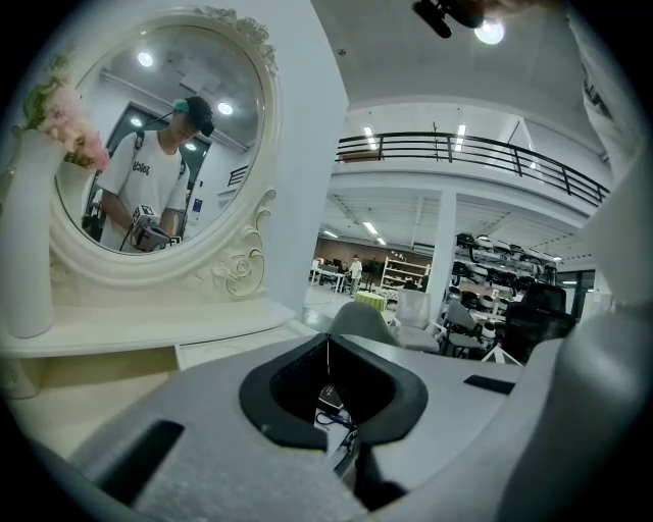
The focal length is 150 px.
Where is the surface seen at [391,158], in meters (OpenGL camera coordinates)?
(1.223, 1.900, -2.478)

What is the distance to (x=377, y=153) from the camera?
2.54m

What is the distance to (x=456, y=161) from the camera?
1912 millimetres

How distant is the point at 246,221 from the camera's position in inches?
13.91

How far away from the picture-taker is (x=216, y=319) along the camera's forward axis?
0.877 feet

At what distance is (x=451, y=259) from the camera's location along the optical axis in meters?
1.76

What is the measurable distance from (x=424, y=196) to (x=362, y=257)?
2.82 m

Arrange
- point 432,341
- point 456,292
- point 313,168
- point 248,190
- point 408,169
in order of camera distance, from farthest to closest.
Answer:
point 408,169 > point 456,292 > point 432,341 > point 313,168 > point 248,190

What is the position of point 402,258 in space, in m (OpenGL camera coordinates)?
(2.283, 0.014, -4.342)

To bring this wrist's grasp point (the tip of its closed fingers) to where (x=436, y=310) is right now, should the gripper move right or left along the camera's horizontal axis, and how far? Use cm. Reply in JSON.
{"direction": "right", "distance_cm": 145.5}

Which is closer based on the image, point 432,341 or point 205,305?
point 205,305

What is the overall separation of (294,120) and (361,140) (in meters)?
3.19

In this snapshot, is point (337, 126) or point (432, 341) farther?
point (432, 341)

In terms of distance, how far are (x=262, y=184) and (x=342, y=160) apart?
3.23 metres

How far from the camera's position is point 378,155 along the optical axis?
2480 mm

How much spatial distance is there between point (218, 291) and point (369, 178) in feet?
9.08

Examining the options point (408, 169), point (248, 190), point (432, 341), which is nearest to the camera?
point (248, 190)

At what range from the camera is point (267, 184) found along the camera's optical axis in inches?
14.71

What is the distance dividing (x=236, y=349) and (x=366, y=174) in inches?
114.83

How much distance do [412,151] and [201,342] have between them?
138.82 inches

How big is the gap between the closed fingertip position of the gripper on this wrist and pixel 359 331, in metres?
0.82

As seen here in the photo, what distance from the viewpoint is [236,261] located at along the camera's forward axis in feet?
1.13

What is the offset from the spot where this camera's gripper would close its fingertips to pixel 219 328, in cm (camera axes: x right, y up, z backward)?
(-20.6, -7.7, -12.8)

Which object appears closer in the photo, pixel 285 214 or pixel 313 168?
pixel 285 214

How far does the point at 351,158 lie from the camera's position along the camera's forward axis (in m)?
2.80

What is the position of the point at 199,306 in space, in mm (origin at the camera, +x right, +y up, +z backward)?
(-287, -108, -282)

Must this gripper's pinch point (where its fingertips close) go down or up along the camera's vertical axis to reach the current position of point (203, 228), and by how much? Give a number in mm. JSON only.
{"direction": "up", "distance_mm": 120}
